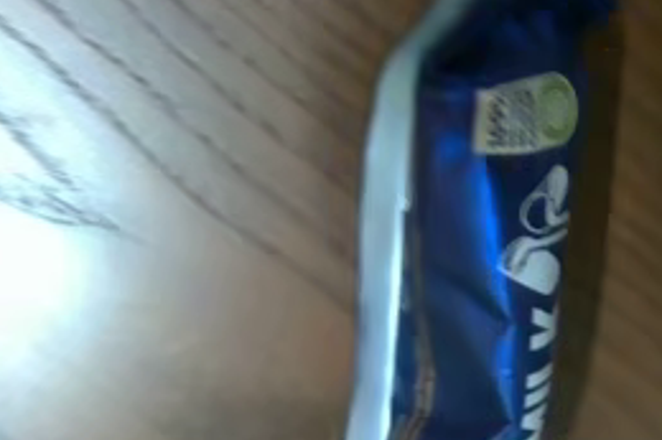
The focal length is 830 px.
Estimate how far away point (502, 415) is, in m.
0.143
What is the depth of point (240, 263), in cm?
16.5
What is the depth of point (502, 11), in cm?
12.0
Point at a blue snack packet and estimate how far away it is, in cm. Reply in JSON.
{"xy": [479, 125], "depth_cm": 12.0}
